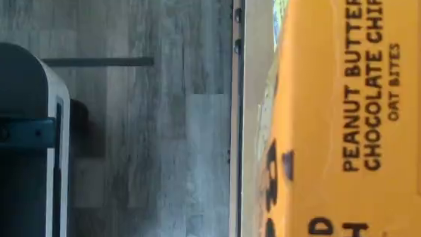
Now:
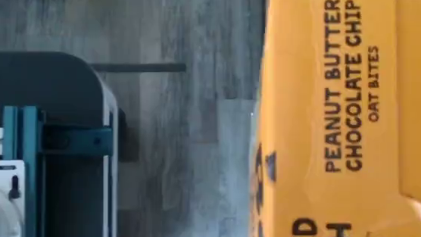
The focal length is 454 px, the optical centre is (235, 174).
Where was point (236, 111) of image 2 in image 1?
[205, 106]
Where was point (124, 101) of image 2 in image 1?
[89, 95]
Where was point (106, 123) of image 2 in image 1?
[51, 114]
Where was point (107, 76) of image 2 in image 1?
[73, 70]
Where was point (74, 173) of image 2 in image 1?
[16, 166]
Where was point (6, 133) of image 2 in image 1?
out of view
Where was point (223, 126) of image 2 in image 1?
[192, 122]
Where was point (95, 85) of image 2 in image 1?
[40, 75]
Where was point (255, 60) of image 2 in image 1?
[225, 54]
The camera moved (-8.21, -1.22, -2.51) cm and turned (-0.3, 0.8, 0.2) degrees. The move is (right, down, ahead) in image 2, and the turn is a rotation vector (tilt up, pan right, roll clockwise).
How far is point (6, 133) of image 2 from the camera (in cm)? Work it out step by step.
In image 1: out of view, so can't triangulate
Depth by eye ≈ 60.5 cm
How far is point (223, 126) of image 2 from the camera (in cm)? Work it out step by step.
In image 1: (192, 122)
Lens distortion: small
With the camera's turn undone = (192, 122) rotated by (0.3, -0.8, -0.2) degrees = (185, 120)
Disparity in x = 185 - 223 = -38 px
Pixels from centre = 185 - 235 = -50 px
Depth = (focal length · move right - pixels from centre · move ahead) / disparity = (454 · (-8.21) - (-50) · (-2.51)) / (-38) = (-3727.34 - 125.5) / (-38) = -3852.84 / (-38) = 101.4 cm
